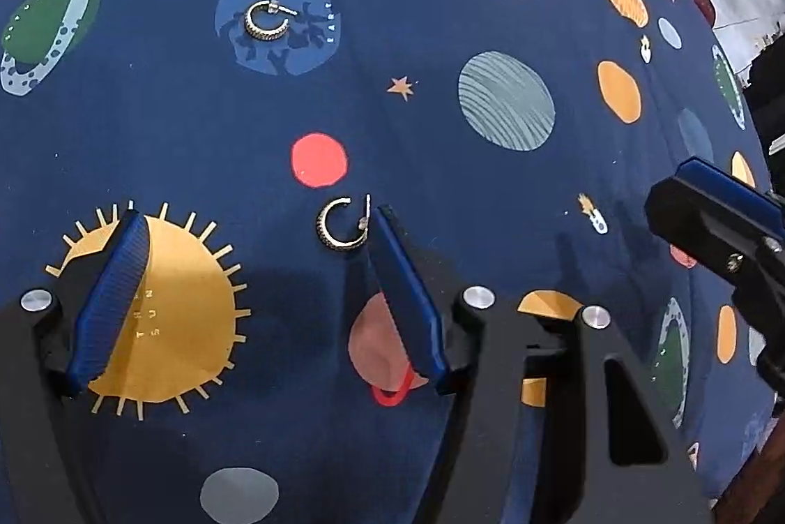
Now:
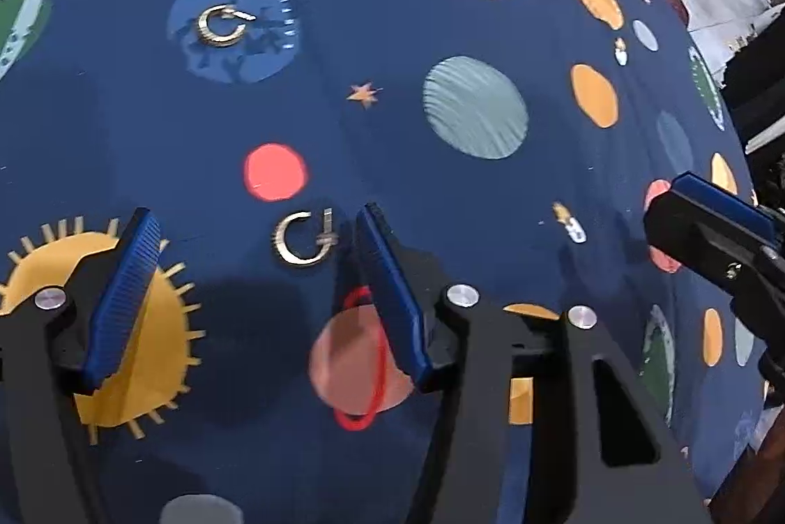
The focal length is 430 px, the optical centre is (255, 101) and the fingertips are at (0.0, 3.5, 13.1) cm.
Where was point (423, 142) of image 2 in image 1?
[458, 134]
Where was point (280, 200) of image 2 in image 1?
[323, 186]
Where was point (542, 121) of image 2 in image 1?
[569, 115]
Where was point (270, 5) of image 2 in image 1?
[312, 0]
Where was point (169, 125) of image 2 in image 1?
[218, 115]
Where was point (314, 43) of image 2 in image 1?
[355, 38]
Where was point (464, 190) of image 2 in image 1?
[494, 180]
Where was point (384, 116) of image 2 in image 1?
[421, 108]
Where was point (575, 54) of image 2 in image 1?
[601, 51]
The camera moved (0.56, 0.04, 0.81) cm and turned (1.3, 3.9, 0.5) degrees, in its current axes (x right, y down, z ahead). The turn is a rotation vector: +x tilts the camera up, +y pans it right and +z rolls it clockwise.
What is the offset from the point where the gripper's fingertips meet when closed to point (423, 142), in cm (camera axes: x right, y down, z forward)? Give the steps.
In image 1: (458, 134)
Lens distortion: too large to triangulate
Estimated depth ~ 14.6 cm
Right of the camera ~ 6.1 cm
Down from the camera ~ 1.5 cm
Offset = (right, down, depth) - fingertips = (6.1, 1.5, 14.6) - (0.0, 3.5, 13.1) = (6.1, -2.0, 1.5) cm
Between the fingers? no
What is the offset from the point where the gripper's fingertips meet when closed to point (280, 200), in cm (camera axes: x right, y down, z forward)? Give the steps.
In image 1: (323, 186)
Lens distortion: too large to triangulate
Estimated depth ~ 13.2 cm
Right of the camera = (x - centre x) * depth / focal length = (280 - 255) * 13.2 / 430 = 0.8 cm
Down from the camera = (y - centre y) * depth / focal length = (200 - 101) * 13.2 / 430 = 3.0 cm
Offset = (right, down, depth) - fingertips = (0.8, 3.0, 13.2) - (0.0, 3.5, 13.1) = (0.8, -0.5, 0.1) cm
Between the fingers? yes
